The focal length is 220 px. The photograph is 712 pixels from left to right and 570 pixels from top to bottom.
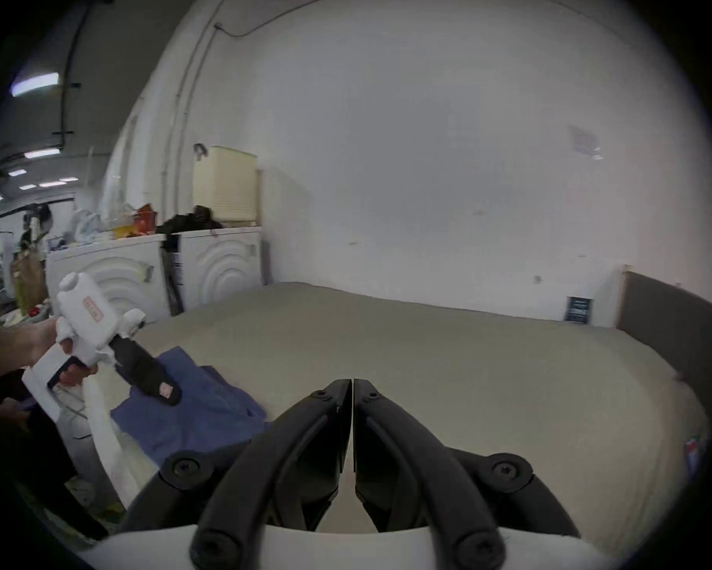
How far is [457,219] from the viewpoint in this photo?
0.96 m

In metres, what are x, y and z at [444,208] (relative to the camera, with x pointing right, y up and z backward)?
(0.427, 0.367, -0.969)

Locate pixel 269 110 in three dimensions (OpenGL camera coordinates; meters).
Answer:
(-0.623, 1.277, -1.202)

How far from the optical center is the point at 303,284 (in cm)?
134.4

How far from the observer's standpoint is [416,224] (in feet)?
3.40

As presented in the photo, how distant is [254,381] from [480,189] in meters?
1.14

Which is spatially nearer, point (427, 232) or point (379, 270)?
point (427, 232)

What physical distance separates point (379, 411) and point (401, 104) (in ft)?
4.36

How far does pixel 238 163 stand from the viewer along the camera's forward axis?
1.10m

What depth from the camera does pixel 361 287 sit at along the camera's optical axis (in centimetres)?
122.2

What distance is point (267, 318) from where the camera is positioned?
0.77 m

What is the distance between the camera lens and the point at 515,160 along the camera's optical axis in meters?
0.77

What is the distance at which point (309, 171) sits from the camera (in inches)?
47.26

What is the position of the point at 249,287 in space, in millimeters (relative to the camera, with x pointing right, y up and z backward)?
(-648, -17, -1246)

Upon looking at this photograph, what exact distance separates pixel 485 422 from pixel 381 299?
0.80 m

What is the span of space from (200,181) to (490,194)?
61.94 inches

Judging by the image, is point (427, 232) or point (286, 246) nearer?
point (427, 232)

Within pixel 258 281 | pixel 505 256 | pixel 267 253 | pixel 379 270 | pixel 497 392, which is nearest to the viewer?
pixel 497 392

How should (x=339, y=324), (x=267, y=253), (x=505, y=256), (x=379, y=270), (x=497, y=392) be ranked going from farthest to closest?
(x=267, y=253) → (x=379, y=270) → (x=505, y=256) → (x=339, y=324) → (x=497, y=392)

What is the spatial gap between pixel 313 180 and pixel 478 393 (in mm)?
1287

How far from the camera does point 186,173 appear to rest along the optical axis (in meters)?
1.34

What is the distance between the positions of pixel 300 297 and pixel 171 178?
60.03 inches

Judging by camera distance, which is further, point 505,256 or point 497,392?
point 505,256
